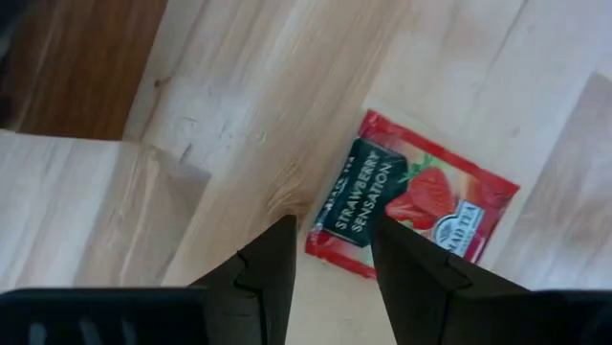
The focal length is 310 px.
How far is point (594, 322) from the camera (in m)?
0.04
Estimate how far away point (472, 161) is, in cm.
13.7
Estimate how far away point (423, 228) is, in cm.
13.3
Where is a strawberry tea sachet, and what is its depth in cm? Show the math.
Position in the image: (404, 178)
Edges: (337, 180), (480, 254)
Size in the image = sqrt((480 - 337)**2 + (254 - 180)**2) = 161 px
Real size ~ 7.2 cm
Distance from the camera = focal length * real size / size in the image = 310 * 7.2 / 161 = 13.9 cm
